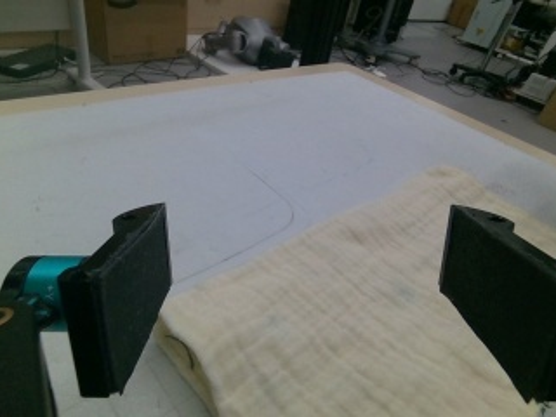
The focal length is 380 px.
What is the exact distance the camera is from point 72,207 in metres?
0.232

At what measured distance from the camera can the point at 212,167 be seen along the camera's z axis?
298mm

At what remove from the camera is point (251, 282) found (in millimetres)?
198

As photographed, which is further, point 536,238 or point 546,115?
point 546,115

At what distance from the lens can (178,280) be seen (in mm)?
203

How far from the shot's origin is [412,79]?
10.022ft

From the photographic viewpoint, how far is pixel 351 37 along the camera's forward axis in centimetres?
358.1

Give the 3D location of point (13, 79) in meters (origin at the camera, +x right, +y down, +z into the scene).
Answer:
(-1.293, -0.632, 1.784)

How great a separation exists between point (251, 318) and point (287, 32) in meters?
3.233

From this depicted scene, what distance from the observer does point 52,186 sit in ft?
0.804

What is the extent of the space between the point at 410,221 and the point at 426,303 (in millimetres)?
79

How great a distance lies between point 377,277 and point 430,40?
509.8cm

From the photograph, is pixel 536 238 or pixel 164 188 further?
pixel 536 238

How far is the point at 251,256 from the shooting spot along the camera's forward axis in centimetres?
22.9

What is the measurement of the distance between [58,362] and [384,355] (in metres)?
0.151

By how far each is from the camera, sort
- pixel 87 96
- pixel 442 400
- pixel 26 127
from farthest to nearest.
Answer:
1. pixel 87 96
2. pixel 26 127
3. pixel 442 400

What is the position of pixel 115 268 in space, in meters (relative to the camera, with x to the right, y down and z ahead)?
(-0.030, 0.011, 0.068)

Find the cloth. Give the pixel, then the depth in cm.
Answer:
(351, 320), 20.4 cm
